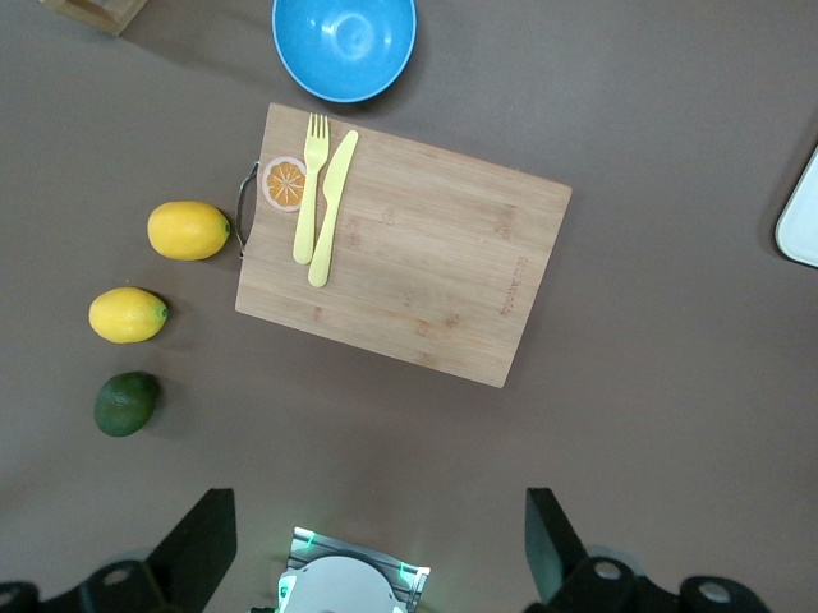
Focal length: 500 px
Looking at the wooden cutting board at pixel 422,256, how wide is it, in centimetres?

32.5cm or so.

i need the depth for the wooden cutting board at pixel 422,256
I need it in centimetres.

Maybe 54.5cm.

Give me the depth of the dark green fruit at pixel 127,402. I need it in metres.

Its depth is about 0.582m.

